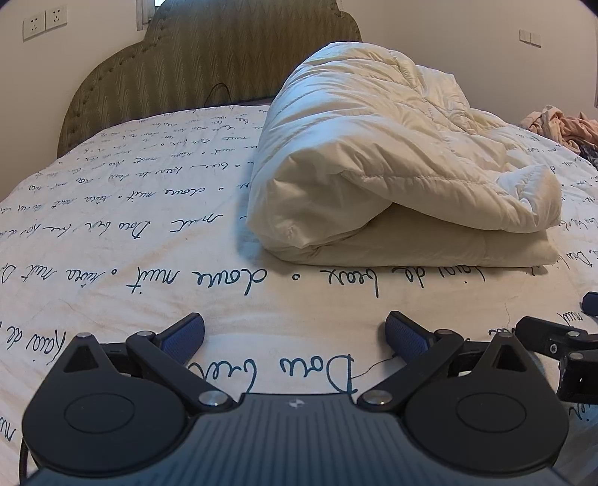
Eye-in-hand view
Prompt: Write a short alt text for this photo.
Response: A folded cream quilt lies on a bed, seen from behind a dark robotic gripper.

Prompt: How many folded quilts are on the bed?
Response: One

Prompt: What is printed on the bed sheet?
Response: Dark blue cursive handwriting

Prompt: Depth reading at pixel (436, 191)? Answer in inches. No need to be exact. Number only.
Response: 6

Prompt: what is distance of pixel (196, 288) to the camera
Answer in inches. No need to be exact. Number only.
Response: 7

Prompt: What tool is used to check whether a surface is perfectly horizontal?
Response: A spirit level

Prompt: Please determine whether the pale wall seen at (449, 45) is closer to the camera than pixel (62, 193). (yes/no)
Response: no

